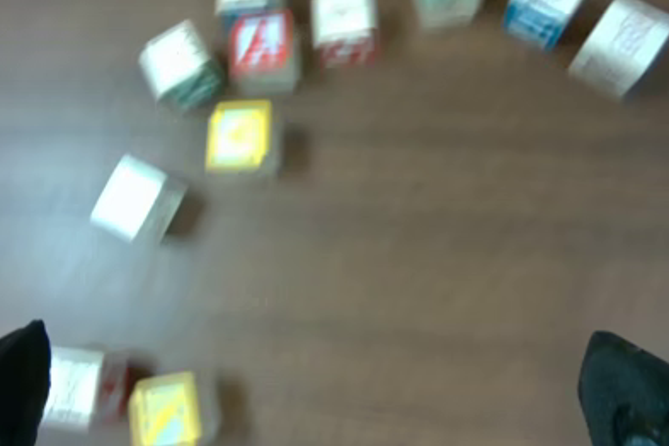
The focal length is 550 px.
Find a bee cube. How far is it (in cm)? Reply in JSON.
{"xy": [344, 0], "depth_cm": 29.3}
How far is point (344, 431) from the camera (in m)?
0.264
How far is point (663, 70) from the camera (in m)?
0.285
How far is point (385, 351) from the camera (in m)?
0.271
